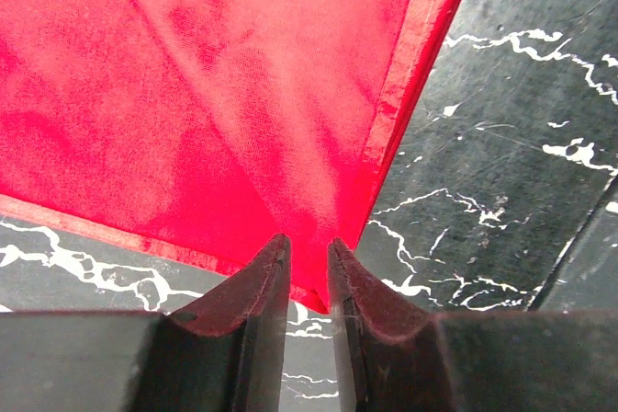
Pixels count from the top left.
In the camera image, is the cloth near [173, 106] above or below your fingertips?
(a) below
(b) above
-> b
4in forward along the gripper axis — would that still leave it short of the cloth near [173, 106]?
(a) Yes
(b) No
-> b
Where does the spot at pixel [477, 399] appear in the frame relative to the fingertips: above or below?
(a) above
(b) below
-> b
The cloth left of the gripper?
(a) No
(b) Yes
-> b
